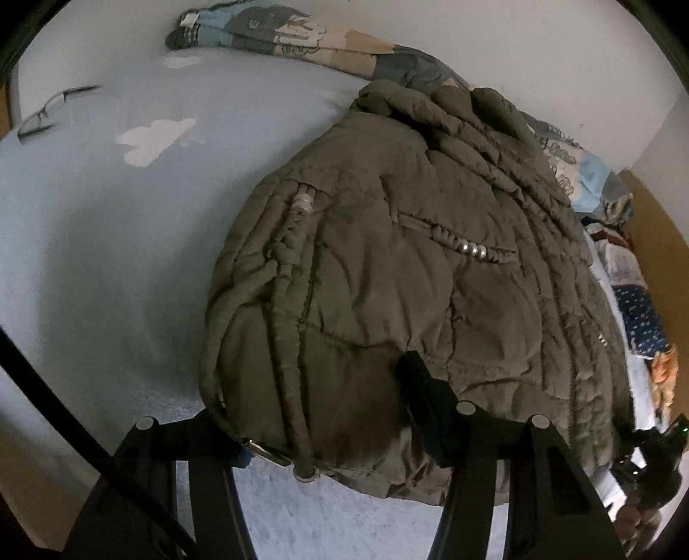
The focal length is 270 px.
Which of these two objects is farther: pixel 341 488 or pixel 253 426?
pixel 341 488

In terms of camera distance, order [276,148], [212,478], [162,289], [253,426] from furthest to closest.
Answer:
[276,148] > [162,289] > [253,426] > [212,478]

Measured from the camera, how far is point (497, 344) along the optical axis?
12.7 centimetres

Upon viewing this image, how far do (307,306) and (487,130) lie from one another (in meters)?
0.35

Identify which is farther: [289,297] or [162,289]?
[162,289]

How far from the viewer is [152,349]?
0.336 ft

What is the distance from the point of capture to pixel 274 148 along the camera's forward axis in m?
0.22

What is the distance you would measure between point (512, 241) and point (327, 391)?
0.650ft

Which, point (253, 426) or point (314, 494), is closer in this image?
point (253, 426)

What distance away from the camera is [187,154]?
180 millimetres

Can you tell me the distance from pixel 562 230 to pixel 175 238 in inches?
17.47

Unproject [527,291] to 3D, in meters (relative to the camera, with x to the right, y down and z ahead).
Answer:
(0.136, 0.002, 0.162)

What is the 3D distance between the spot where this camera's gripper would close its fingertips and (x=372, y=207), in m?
0.08

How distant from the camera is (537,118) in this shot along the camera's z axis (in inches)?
30.10

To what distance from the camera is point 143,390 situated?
0.09 metres

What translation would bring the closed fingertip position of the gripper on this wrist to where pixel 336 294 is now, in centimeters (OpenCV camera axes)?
(-0.3, -3.2, -2.6)

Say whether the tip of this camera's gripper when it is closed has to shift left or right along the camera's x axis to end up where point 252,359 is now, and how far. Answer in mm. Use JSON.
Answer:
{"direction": "left", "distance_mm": 29}

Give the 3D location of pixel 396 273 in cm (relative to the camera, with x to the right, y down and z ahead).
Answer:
(2.5, -0.7, 12.3)

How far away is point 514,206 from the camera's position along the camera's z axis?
0.25 meters

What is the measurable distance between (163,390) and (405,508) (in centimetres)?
13.8

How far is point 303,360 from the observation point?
0.09m

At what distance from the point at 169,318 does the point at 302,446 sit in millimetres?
95

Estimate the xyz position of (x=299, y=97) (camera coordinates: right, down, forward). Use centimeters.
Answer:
(-6.5, -28.3, 31.6)

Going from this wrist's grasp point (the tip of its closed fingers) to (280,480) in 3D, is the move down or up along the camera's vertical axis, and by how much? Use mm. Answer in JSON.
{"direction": "down", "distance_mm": 52}

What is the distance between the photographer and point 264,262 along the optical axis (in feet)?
0.33

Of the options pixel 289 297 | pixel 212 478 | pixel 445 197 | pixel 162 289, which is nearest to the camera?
pixel 212 478

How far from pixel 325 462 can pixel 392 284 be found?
0.259ft
